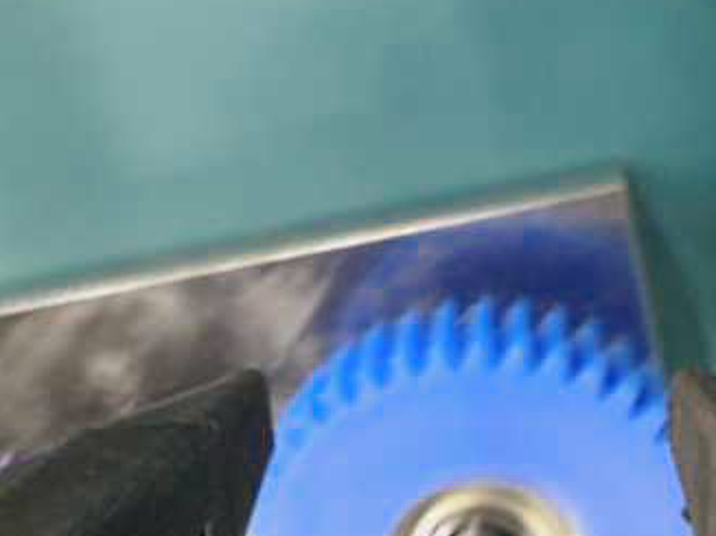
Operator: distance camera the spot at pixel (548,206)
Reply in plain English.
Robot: The spot at pixel (548,206) sits about 27.5 cm away.
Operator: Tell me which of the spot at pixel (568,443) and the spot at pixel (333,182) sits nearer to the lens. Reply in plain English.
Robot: The nearer one is the spot at pixel (568,443).
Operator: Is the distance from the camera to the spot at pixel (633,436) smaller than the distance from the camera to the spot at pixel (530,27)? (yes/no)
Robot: yes
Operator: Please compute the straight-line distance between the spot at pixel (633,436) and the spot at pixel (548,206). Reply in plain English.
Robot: The distance is about 5.9 cm.
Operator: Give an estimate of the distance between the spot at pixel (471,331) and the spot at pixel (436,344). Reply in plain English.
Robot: That's roughly 0.9 cm.
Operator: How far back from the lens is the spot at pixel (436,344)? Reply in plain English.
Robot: 23.7 cm.
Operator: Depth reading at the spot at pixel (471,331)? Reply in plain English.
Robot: Approximately 24.3 cm.
